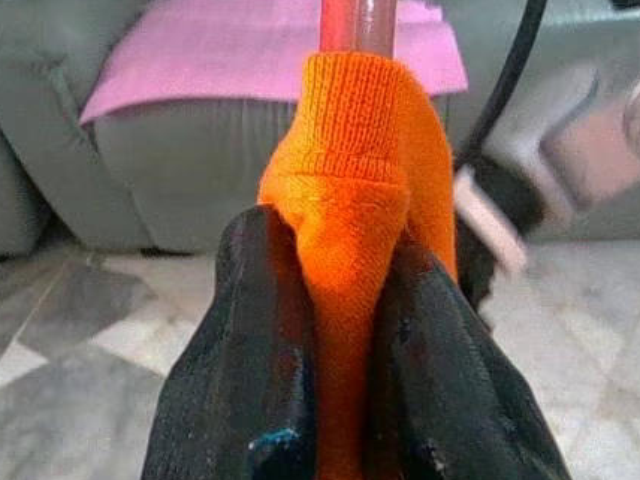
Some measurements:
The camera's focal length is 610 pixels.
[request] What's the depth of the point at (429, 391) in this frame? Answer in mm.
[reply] 62 millimetres.
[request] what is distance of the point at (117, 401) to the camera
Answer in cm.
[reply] 100.2 centimetres.
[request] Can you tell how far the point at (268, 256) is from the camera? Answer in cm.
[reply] 7.6 centimetres.
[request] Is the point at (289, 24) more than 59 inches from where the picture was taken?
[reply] No.
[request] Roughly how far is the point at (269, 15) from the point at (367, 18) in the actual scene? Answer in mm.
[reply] 1067 millimetres.
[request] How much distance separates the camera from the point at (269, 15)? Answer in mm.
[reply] 1071 millimetres.
